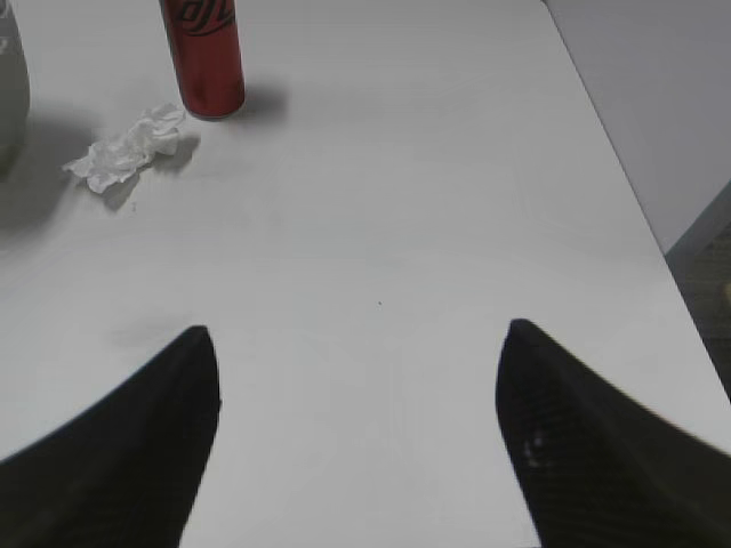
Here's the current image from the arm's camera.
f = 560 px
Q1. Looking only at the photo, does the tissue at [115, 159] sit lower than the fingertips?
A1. no

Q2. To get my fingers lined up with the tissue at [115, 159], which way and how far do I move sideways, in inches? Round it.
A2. left: 7 in

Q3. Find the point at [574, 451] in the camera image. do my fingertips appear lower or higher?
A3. higher

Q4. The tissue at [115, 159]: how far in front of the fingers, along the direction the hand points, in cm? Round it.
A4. 32 cm

